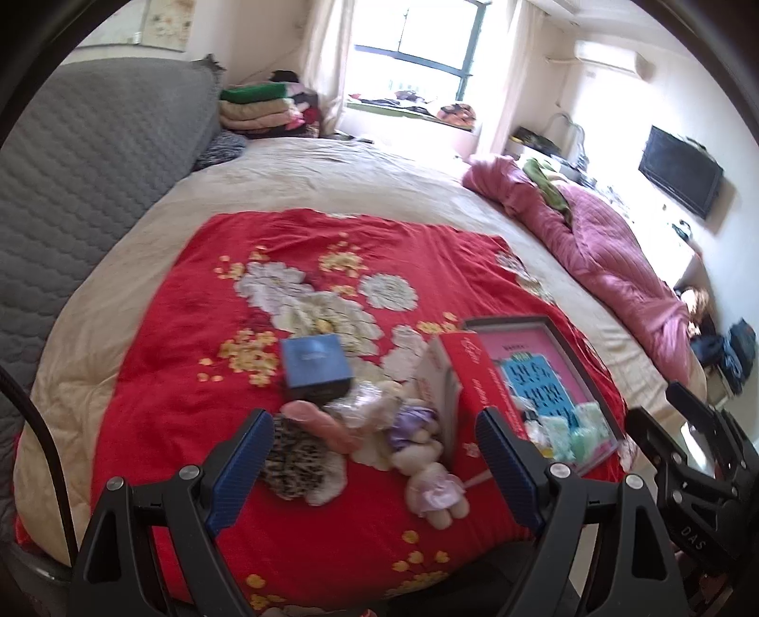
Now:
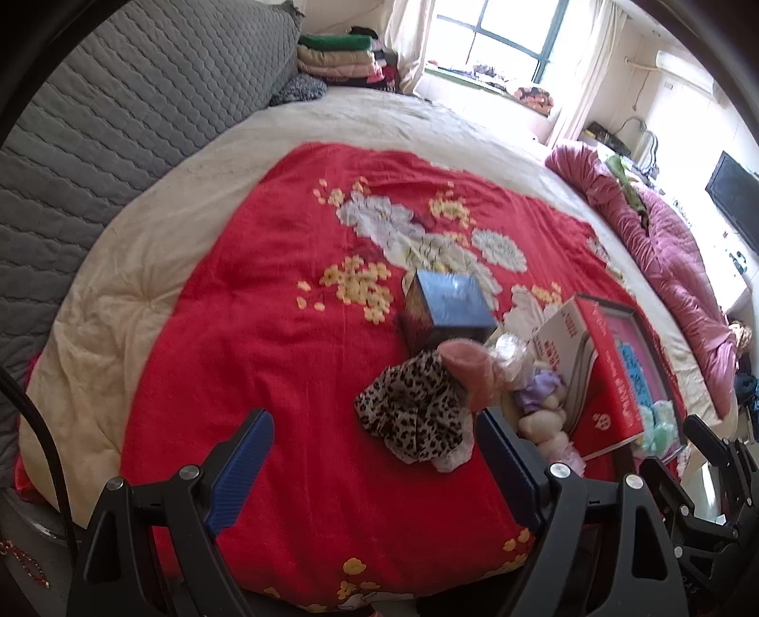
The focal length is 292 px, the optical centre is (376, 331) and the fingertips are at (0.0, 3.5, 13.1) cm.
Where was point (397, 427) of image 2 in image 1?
[266, 473]
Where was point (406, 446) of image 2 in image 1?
[276, 487]
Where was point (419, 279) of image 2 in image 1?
[284, 347]
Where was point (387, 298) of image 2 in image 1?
[272, 363]
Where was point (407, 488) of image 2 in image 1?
[289, 519]
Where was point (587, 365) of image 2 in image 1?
[453, 397]
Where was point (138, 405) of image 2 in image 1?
[97, 467]
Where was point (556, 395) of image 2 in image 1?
[426, 429]
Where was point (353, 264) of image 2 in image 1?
[243, 336]
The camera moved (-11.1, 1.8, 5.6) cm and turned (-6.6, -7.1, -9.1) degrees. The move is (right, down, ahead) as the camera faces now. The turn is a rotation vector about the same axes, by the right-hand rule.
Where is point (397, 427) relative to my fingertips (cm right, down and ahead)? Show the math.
In image 1: (266, 473)
Lens distortion: too large to triangulate
Depth by eye ≈ 22.2 cm
Right of the camera ≈ 1.7 cm
Down from the camera ≈ 7.6 cm
From the fingertips = (right, down, depth) − fingertips = (1.7, 7.6, 22.2) − (0.0, 3.5, 13.1) = (1.7, 4.1, 9.1) cm
Between the fingers? no
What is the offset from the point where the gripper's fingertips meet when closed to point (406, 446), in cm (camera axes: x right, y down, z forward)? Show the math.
In image 1: (276, 487)
Lens distortion: too large to triangulate
Depth by eye ≈ 22.0 cm
Right of the camera ≈ 2.4 cm
Down from the camera ≈ 9.2 cm
From the fingertips = (right, down, depth) − fingertips = (2.4, 9.2, 22.0) − (0.0, 3.5, 13.1) = (2.4, 5.7, 8.9) cm
Between the fingers? no
